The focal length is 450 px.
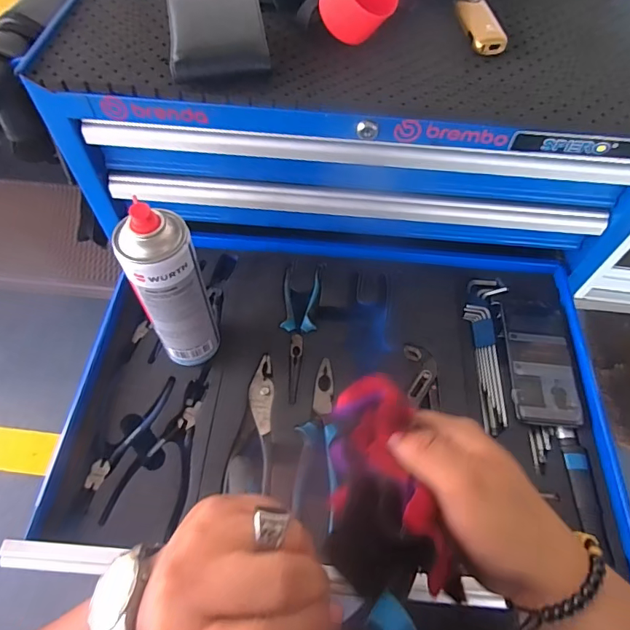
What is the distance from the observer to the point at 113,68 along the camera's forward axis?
0.431m

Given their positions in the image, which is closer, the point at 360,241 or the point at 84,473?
the point at 84,473

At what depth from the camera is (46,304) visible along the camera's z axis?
1299 mm

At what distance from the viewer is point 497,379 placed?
1.776 feet

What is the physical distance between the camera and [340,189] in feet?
2.135

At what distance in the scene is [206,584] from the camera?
0.632ft

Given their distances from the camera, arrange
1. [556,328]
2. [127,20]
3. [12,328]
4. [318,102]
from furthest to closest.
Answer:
[12,328] → [556,328] → [127,20] → [318,102]

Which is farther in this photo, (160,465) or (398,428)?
(160,465)

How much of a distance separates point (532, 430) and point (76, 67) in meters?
0.616

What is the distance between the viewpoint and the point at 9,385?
1.312m

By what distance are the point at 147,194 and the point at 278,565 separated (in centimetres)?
51.0

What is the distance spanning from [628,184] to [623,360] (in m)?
1.133

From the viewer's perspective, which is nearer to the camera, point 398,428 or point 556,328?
point 398,428

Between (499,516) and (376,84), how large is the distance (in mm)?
388

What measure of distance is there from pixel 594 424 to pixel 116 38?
658 mm

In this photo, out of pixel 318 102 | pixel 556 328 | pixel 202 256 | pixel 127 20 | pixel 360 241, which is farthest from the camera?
pixel 360 241

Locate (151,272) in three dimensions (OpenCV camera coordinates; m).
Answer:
(-0.139, -0.037, 0.382)

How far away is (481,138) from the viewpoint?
0.438 m

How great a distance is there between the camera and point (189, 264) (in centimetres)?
40.5

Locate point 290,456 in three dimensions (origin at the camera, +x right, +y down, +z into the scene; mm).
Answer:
(-27, 154, 491)

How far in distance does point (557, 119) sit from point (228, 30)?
321 millimetres

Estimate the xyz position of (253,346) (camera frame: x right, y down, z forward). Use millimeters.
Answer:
(-75, 38, 551)

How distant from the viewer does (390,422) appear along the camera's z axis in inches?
10.48
